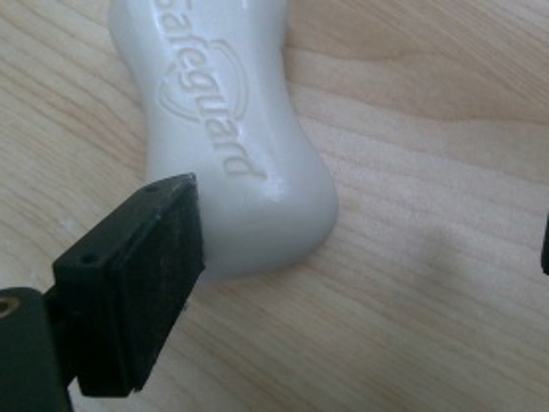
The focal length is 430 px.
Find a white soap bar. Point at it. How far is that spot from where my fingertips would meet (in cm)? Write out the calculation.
Where the fingertips would meet: pixel (371, 207), depth ≈ 11.2 cm
White soap bar: pixel (197, 14), depth ≈ 11.1 cm
Ahead = object depth - fingertip depth = 11.1 - 11.2 = -0.1 cm
Right of the fingertips ≈ -4.5 cm
Down from the fingertips ≈ -5.0 cm
Straight-line distance = sqrt(ahead^2 + right^2 + down^2) = sqrt((-0.1)^2 + (-4.5)^2 + (-5.0)^2) = 6.7 cm
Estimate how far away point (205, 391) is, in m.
0.12
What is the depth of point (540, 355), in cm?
12.6
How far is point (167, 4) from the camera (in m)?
0.11
